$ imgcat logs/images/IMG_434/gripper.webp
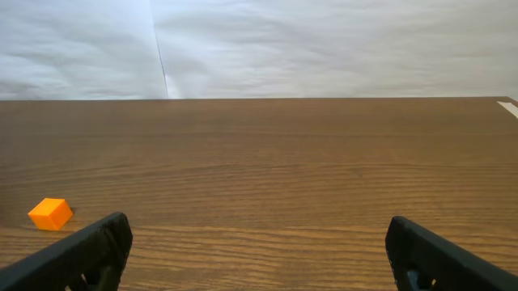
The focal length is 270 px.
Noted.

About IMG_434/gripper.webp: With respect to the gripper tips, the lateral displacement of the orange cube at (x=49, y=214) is 0.244 m left.
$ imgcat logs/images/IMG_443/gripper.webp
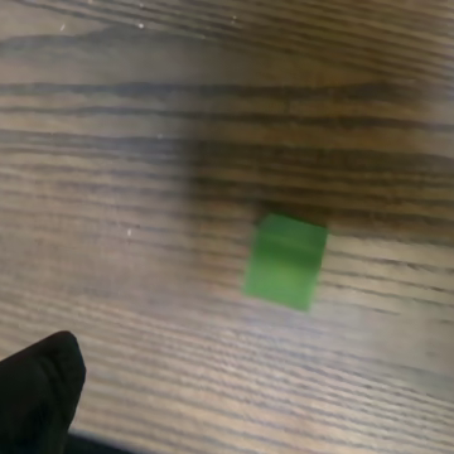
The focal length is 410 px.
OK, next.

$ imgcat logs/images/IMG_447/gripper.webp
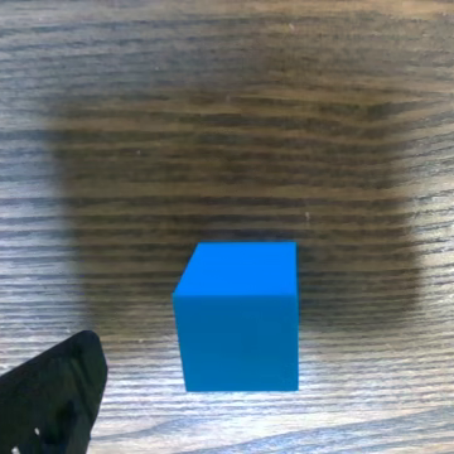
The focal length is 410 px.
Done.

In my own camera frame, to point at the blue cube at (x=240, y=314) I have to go up.
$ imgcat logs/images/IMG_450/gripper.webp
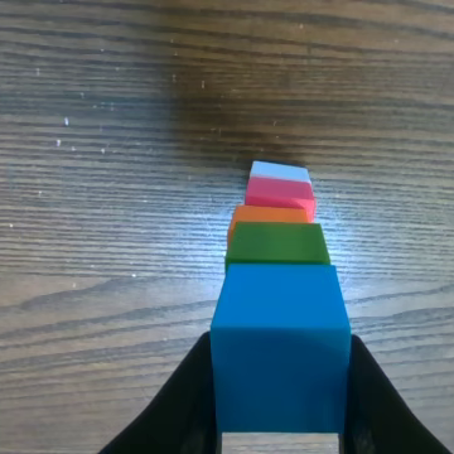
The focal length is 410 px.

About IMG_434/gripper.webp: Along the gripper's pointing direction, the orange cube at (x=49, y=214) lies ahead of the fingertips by 0.155 m.
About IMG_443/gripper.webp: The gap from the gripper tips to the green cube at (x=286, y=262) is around 0.051 m.
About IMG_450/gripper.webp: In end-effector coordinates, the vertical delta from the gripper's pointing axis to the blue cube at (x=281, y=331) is 0.022 m up.
